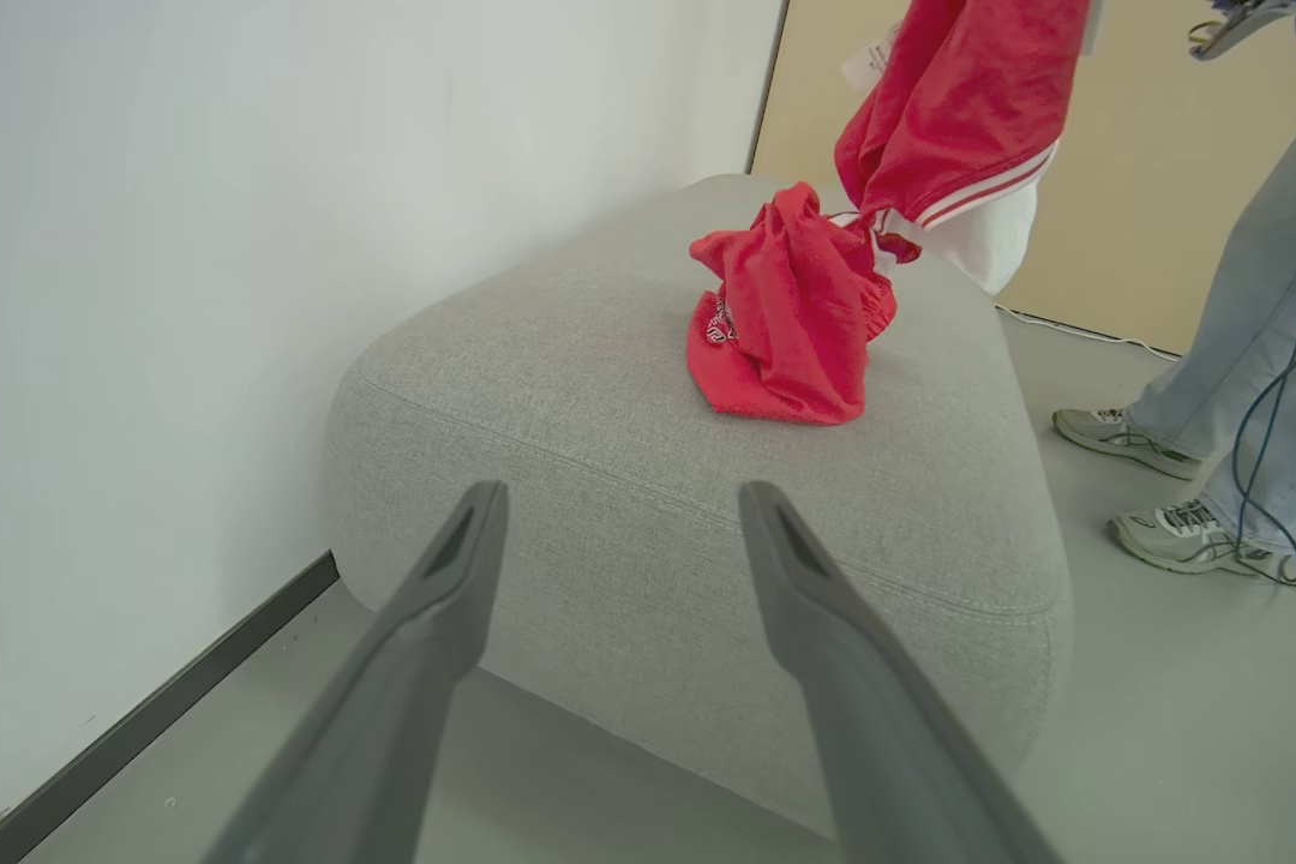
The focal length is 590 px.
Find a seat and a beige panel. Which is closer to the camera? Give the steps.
Seat: at (611, 408), depth ≈ 38.3 cm
Beige panel: at (1139, 168), depth ≈ 136.8 cm
Depths: 38.3 < 136.8
Answer: seat
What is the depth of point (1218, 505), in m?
0.821
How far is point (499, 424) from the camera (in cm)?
38.5
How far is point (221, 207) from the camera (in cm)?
40.0
